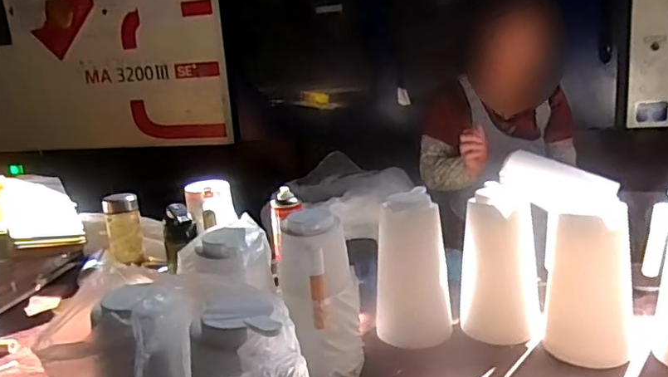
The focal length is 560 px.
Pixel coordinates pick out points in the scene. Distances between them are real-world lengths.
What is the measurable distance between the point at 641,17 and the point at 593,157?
0.530 metres

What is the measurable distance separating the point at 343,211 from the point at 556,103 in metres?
0.685

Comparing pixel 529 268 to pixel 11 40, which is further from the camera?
pixel 11 40

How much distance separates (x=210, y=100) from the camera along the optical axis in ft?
7.547

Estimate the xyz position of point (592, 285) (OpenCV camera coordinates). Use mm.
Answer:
(374, 140, 822)

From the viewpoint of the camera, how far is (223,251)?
2.482 ft

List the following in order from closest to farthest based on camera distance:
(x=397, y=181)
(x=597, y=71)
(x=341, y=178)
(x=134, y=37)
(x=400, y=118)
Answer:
(x=397, y=181) < (x=341, y=178) < (x=597, y=71) < (x=134, y=37) < (x=400, y=118)

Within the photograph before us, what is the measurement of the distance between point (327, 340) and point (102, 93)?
1973mm

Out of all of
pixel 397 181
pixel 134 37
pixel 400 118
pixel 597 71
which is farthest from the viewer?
pixel 400 118

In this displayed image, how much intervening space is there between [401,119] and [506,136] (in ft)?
3.835

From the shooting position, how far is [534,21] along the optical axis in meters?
1.488

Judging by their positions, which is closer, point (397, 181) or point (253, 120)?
point (397, 181)

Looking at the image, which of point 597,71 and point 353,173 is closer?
point 353,173

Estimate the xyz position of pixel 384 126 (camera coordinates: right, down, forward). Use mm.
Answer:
(246, -301, 2753)

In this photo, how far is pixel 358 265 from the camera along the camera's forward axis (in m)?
1.295

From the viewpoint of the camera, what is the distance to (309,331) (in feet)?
2.625

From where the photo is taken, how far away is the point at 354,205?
4.554ft

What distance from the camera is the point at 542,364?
0.858 metres

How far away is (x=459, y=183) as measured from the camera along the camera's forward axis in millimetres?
1547

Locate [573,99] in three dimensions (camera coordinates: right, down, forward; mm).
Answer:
(957, -356, 2266)

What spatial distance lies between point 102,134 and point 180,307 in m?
2.087

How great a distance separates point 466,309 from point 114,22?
199.5 centimetres

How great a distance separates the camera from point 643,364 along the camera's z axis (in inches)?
33.34
